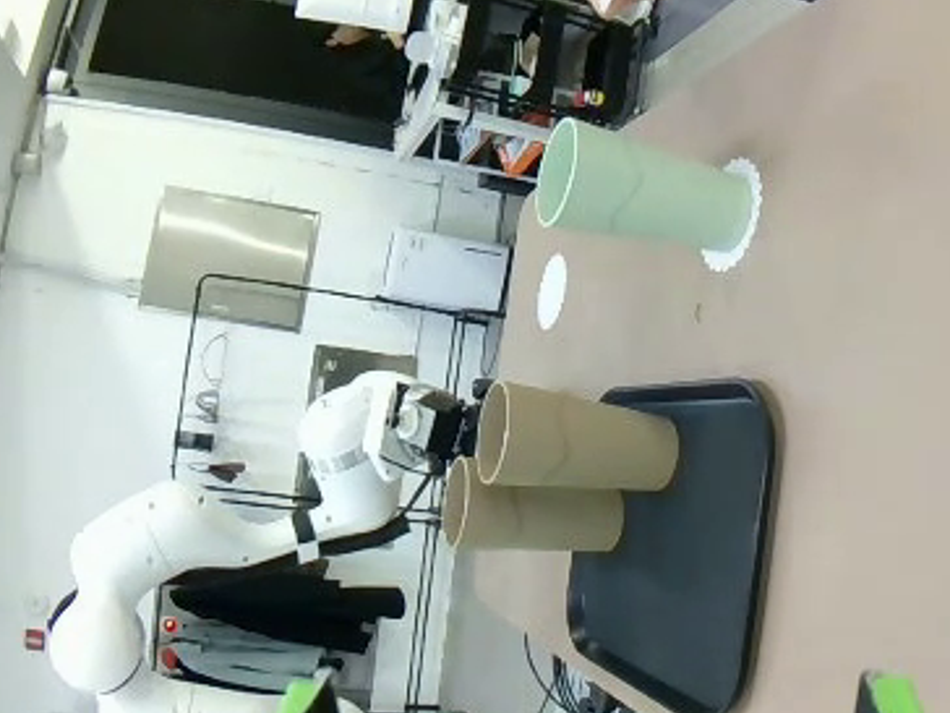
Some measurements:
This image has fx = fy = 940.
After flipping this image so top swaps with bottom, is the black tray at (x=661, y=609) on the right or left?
right

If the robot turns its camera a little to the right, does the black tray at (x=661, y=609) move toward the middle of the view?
yes

